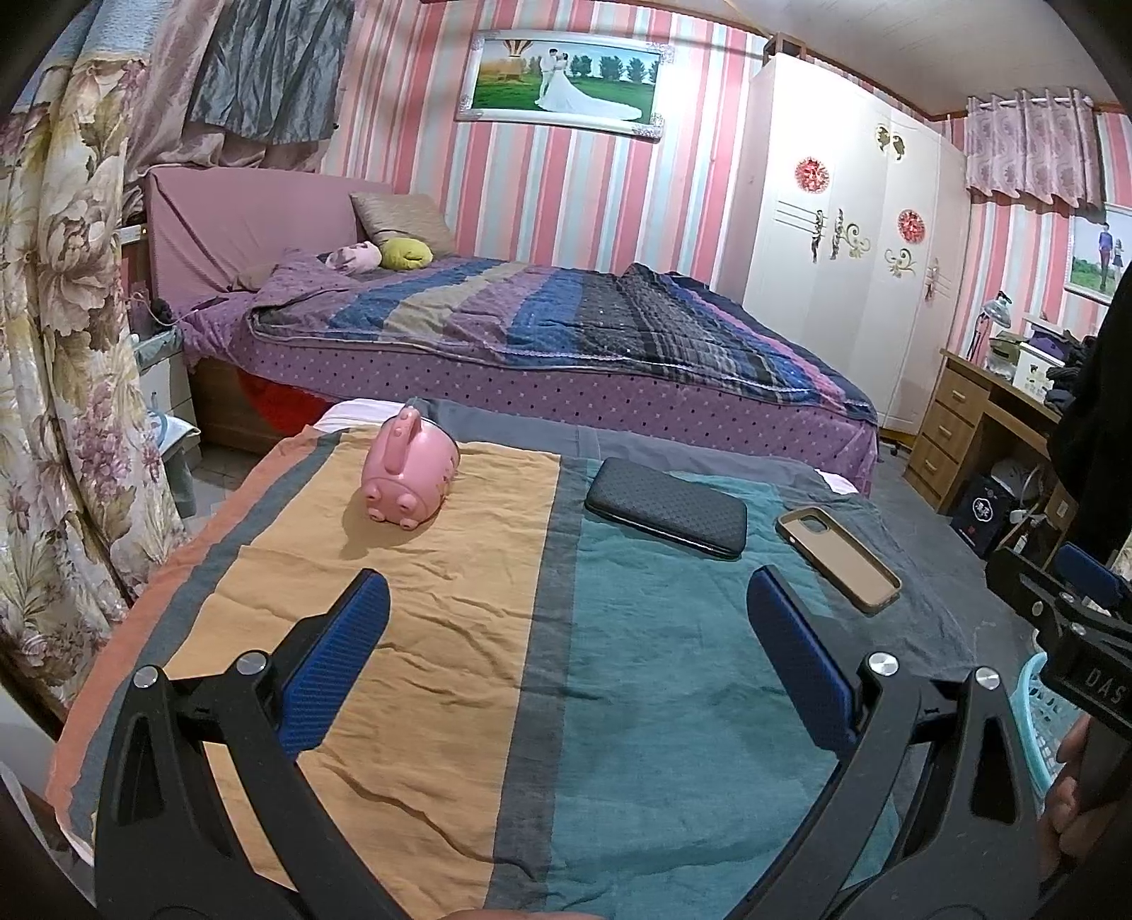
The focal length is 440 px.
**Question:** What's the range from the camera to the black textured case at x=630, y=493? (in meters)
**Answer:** Somewhere near 0.401 m.

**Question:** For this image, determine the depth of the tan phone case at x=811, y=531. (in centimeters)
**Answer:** The tan phone case at x=811, y=531 sits about 40.6 cm away.

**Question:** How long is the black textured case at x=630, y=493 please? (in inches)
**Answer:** Somewhere around 6.0 in.

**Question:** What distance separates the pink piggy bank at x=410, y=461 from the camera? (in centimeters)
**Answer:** About 32.2 cm from the camera.

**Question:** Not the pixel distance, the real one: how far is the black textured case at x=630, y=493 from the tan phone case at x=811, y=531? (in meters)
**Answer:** Estimated: 0.206 m.

